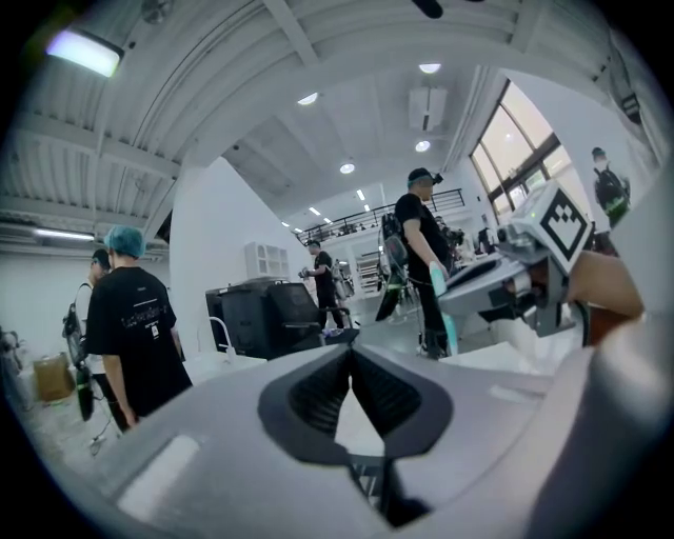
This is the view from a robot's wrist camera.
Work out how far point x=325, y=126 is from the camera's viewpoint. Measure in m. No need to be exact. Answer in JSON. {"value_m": 4.1}
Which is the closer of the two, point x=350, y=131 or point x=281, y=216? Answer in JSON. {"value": "point x=350, y=131"}
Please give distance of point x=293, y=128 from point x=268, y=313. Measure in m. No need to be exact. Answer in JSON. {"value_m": 5.5}
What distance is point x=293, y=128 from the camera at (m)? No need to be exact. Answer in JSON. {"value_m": 3.9}
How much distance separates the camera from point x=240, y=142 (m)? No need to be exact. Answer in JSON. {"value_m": 3.8}
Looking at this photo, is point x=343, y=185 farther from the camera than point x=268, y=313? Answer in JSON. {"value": true}
